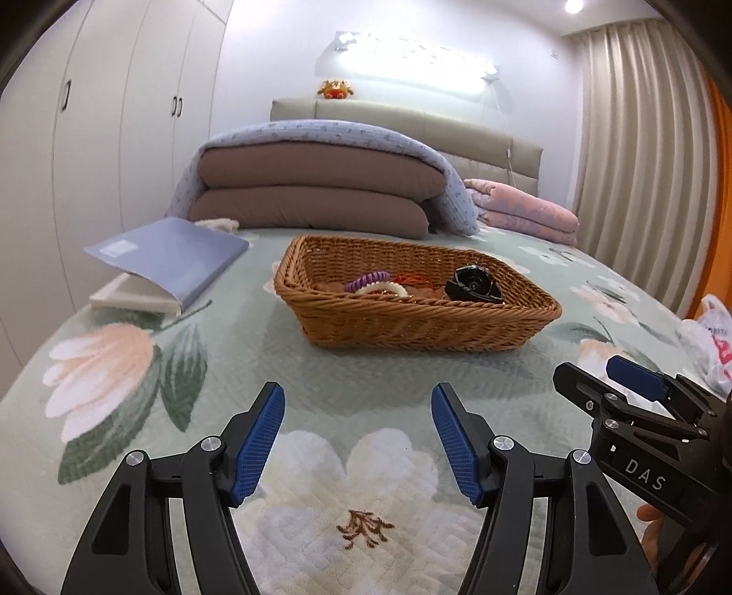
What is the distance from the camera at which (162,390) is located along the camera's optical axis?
0.587 feet

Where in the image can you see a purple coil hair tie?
(366,280)

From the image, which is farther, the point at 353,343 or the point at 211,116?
the point at 211,116

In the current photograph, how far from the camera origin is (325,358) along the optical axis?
0.802ft

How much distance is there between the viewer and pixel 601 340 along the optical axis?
1.056 feet

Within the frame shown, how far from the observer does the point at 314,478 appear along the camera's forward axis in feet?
0.472

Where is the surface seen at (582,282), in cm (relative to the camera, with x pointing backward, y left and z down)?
(-61.2, -62.2, -8.9)

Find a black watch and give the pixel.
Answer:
[474,284]

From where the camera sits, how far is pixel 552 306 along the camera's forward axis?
24.3 cm

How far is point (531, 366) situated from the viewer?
0.848ft

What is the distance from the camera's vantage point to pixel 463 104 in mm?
1508

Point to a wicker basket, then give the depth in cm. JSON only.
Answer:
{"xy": [412, 321], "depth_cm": 22.9}

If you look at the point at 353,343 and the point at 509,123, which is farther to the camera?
the point at 509,123

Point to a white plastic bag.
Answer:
(709,339)

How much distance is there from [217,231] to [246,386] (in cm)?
38.4

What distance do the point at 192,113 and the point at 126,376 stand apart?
6.263 feet

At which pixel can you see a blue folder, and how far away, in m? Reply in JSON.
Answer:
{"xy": [169, 254], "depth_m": 0.327}

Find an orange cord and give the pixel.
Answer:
(412, 279)

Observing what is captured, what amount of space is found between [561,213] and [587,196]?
0.905 meters

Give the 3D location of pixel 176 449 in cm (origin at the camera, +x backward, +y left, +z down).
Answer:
(-14.0, 12.0, 8.8)

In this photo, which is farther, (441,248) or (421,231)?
(421,231)

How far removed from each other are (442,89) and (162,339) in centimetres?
215.9

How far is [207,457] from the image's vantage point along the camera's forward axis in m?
0.064
